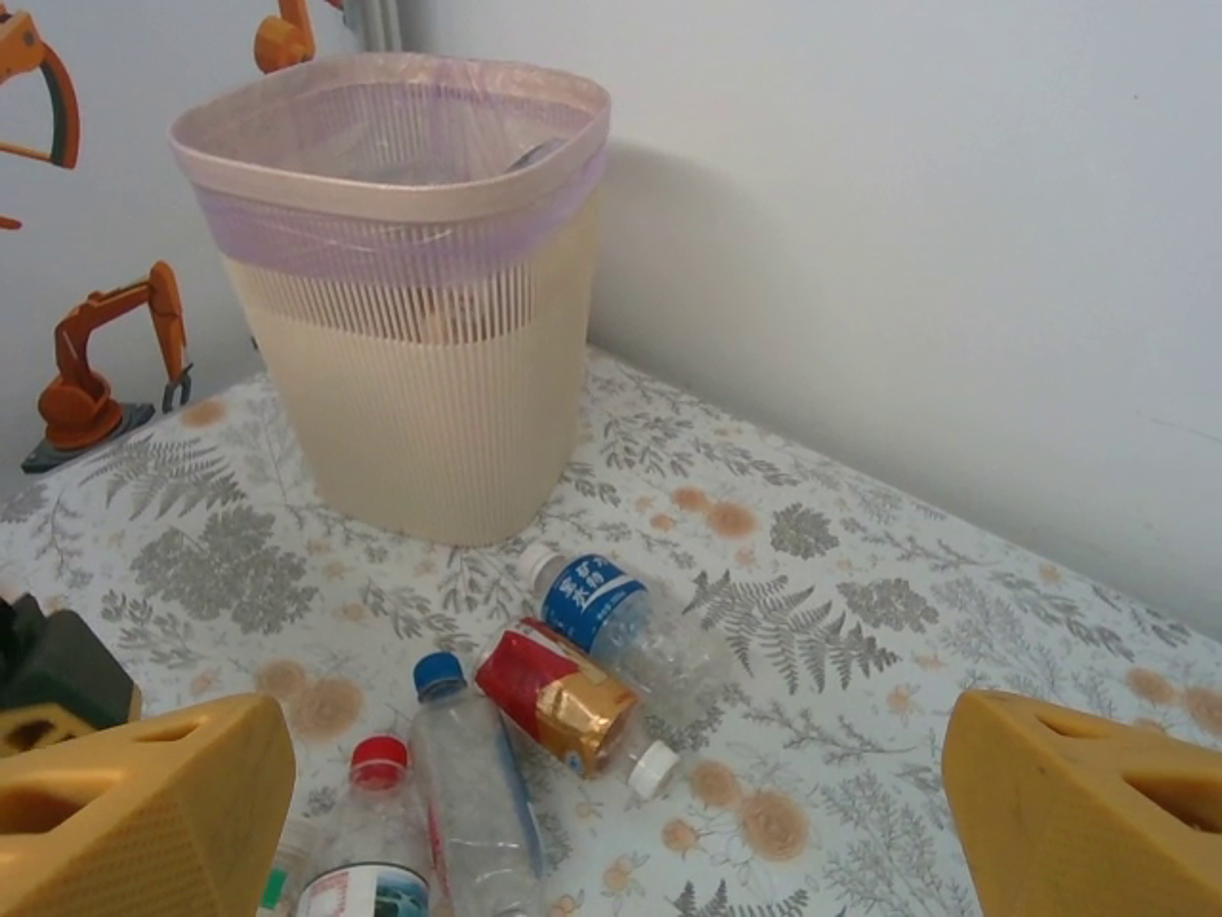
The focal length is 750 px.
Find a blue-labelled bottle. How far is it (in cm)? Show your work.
Location: (676, 663)
Opposite edges: (521, 554), (717, 697)
Apparent size = √((717 - 521)² + (697 - 554)²) = 243 px
Actual size ≈ 16.7 cm
Depth = focal length · actual size / apparent size = 750 · 16.7 / 243 = 51.5 cm
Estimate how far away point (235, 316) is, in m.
0.809
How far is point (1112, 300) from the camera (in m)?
0.540
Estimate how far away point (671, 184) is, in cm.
72.6
